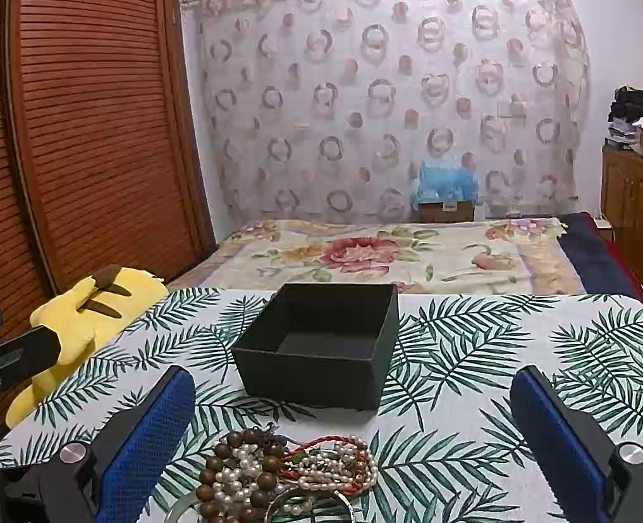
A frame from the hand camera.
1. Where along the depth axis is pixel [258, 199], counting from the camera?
I'd say 248.0 centimetres.
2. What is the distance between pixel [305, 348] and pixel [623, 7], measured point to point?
Close to 256.0 centimetres.
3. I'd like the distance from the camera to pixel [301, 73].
The depth is 210.5 centimetres.
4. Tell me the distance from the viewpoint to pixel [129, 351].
Close to 45.8 centimetres.
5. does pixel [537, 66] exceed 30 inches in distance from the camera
Yes.
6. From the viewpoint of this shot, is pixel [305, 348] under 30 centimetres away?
No.
